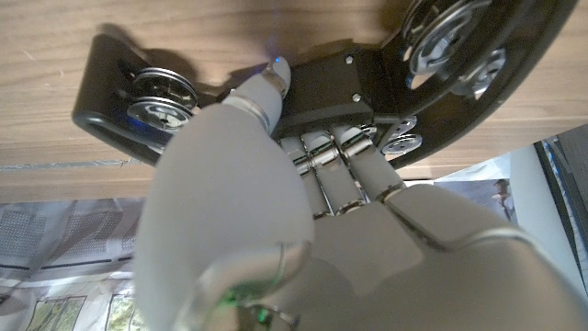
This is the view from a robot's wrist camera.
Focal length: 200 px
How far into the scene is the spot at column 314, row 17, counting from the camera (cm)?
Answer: Approx. 11.0 centimeters
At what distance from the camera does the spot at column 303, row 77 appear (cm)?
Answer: Approx. 12.3 centimeters
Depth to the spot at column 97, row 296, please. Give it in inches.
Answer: Approx. 17.4 inches
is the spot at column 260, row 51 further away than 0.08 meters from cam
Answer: Yes
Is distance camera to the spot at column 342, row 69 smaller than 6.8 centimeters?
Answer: No
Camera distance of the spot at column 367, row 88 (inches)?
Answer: Approx. 4.3 inches
